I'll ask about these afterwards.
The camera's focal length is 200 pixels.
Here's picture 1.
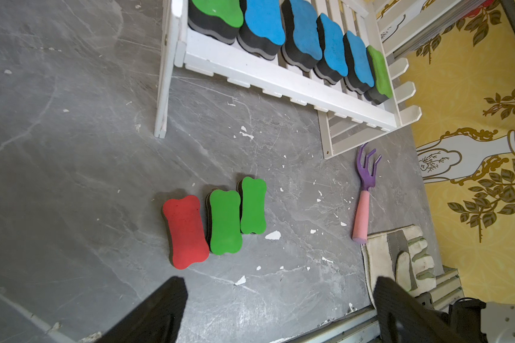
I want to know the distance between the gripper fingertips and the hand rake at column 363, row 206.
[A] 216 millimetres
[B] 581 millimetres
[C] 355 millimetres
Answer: C
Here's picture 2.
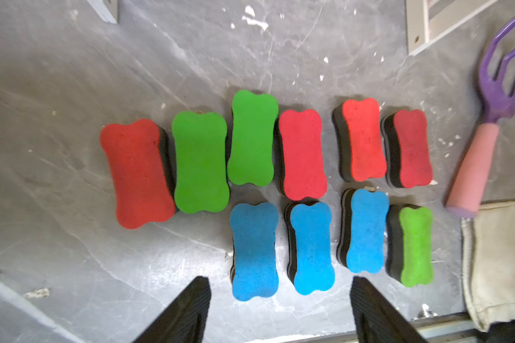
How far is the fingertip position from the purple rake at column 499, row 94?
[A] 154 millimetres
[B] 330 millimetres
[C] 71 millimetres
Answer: B
